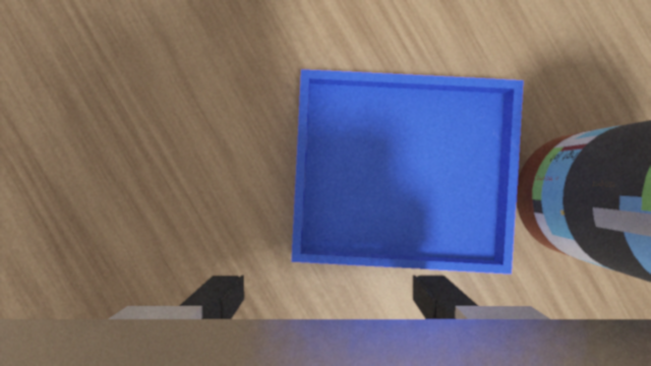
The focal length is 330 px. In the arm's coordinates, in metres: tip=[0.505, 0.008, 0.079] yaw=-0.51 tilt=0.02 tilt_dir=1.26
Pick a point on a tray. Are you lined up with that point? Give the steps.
Tray: pixel (407, 171)
Spot straight below the gripper: (328, 267)
Gap right in the image ≈ 0.043 m
Gap up in the image ≈ 0.053 m
Image right, in the arm's axes = (cos(yaw), sin(yaw)) = (cos(-0.51), sin(-0.51)) = (0.873, -0.488)
Image up, in the arm's axes = (-sin(yaw), cos(yaw)) = (0.488, 0.873)
Move = gap right * image right + gap up * image up = 0.043 * (0.873, -0.488) + 0.053 * (0.488, 0.873) = (0.063, 0.025) m
Goal = tip + move = (0.505, 0.008) + (0.063, 0.025) = (0.568, 0.033) m
Distance to move = sqrt(0.063^2 + 0.025^2) = 0.068 m
Lined up (within 0.02 m)? 0.068 >= 0.02, so no
